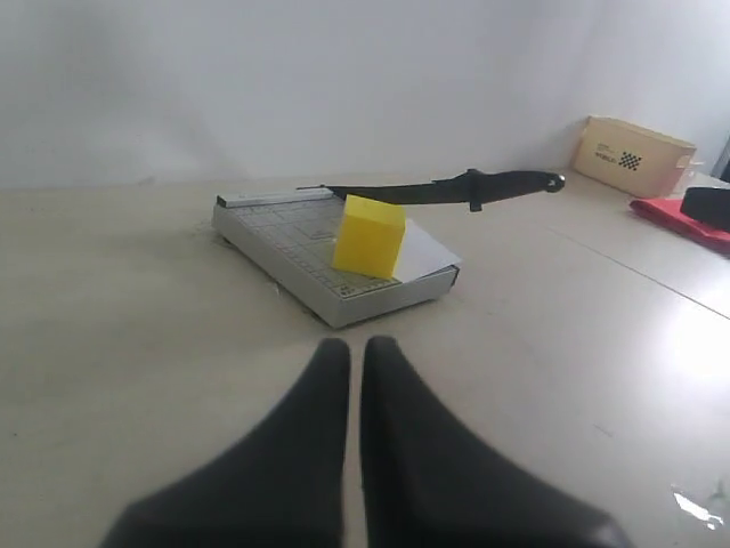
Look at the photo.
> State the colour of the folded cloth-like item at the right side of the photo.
Red
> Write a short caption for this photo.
Paper trimmer with a block on it
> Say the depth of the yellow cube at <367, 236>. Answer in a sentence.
The estimated depth of the yellow cube at <367, 236> from the camera is 535 mm.
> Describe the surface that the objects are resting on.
A smooth, pale tabletop
